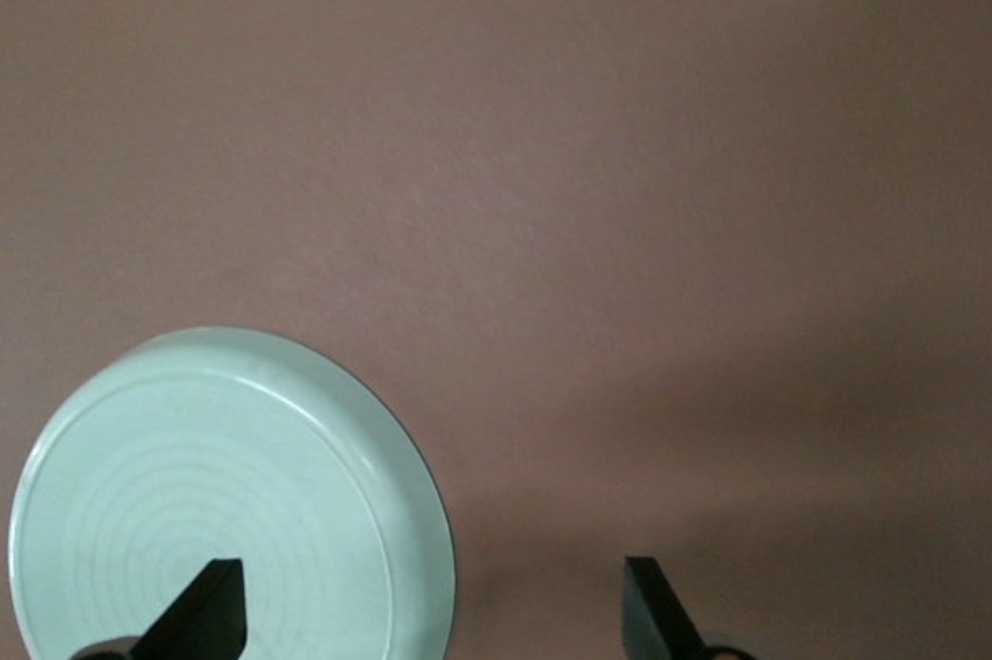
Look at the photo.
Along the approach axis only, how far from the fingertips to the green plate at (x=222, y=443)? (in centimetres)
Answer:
6.2
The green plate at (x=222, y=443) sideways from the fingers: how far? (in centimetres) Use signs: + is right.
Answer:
-7.8
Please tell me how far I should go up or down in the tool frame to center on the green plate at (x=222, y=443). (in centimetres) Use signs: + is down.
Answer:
-1.7
